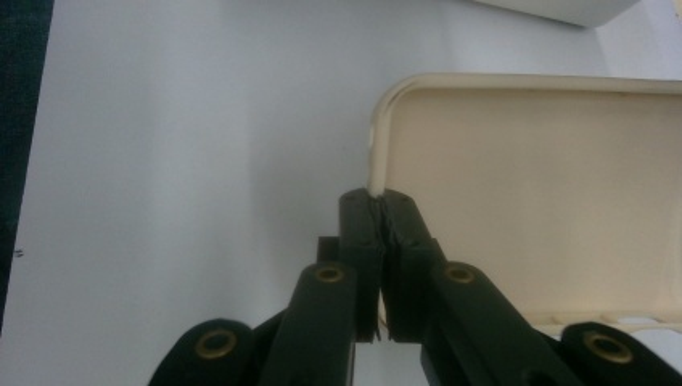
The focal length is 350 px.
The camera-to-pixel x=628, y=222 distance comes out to 12.4 centimetres.
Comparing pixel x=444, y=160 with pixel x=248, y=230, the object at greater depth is pixel x=248, y=230.
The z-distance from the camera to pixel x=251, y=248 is 16.8 centimetres.
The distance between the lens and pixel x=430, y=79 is 9.1 centimetres.
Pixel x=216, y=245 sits 16.4 centimetres from the camera.
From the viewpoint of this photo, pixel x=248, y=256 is 16.6 centimetres away.
